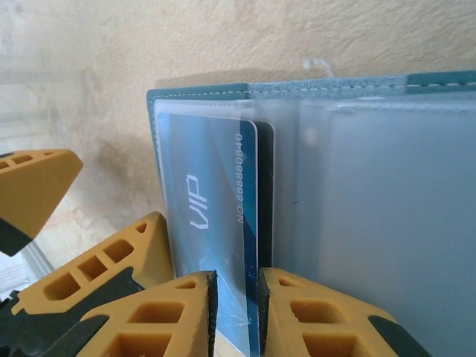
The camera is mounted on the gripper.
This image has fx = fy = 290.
<question>how far forward along the tool axis is the blue credit card located at (201, 201) relative to the finger tips</question>
<answer>About 0.8 inches</answer>
<question>How much should the end effector move right or left, up or down, and forward or back to get to the card holder located at (357, 186)?</question>
<answer>1.1 inches to the right / 1.5 inches up / 0.3 inches back</answer>
<question>Would you say the end effector should go up or down, in its camera view, to point directly at the blue credit card located at (201, 201)?</question>
<answer>Up</answer>
<question>What's the horizontal offset of the blue credit card located at (201, 201) from the tool tip in this view?</question>
<answer>0.5 inches to the left</answer>
